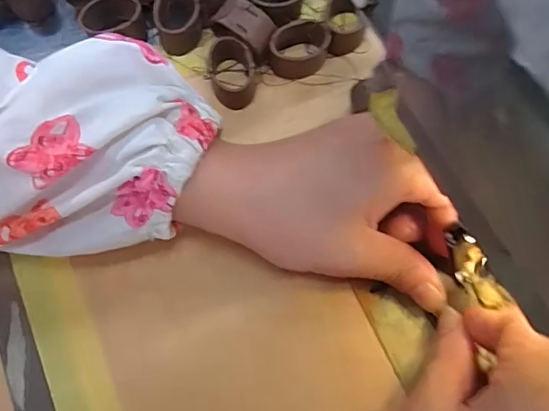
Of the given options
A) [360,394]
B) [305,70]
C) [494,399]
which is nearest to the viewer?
[494,399]

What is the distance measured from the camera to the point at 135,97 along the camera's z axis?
0.183 m

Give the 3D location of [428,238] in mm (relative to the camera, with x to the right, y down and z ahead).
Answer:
(70, 15, 223)

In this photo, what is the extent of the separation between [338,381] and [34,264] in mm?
147

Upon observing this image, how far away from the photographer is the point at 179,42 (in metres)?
0.256

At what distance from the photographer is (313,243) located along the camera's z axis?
19.7 centimetres

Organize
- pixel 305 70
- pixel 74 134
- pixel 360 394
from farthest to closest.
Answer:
pixel 305 70
pixel 360 394
pixel 74 134

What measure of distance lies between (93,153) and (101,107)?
0.018 m

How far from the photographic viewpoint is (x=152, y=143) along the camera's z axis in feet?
0.598

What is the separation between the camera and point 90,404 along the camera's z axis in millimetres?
205

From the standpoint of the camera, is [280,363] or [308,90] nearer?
[280,363]

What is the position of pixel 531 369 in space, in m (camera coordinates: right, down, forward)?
(0.080, 0.051, 0.152)

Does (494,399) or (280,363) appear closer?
(494,399)

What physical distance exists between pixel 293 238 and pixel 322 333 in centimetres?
5.0

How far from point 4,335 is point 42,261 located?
3.5cm

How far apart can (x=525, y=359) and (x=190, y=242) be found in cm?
14.5

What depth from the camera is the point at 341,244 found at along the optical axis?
0.649 ft

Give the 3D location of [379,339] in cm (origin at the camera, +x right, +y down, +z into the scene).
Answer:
(4.7, 6.0, 21.7)

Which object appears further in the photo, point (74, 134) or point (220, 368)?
point (220, 368)

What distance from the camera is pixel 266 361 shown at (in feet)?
0.701

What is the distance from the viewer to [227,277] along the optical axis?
0.227 meters

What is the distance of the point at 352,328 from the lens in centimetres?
21.8

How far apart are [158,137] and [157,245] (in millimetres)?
66
